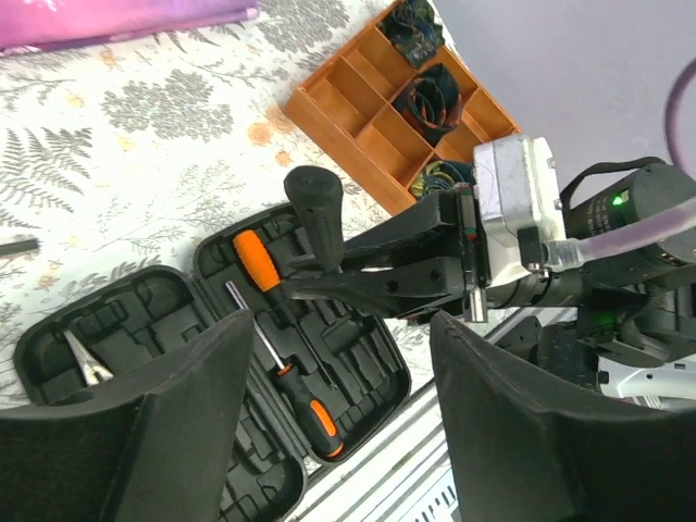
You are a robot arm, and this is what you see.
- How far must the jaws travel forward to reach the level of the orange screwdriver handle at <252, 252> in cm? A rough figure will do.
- 20 cm
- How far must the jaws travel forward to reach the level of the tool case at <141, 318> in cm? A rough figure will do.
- 13 cm
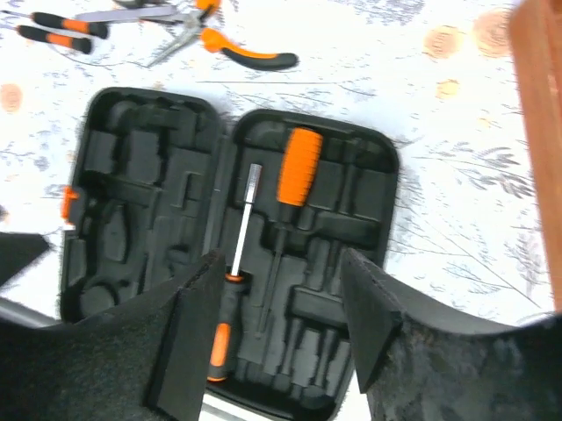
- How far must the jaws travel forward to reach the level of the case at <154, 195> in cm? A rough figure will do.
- 15 cm
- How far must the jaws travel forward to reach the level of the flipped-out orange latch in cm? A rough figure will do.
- 15 cm
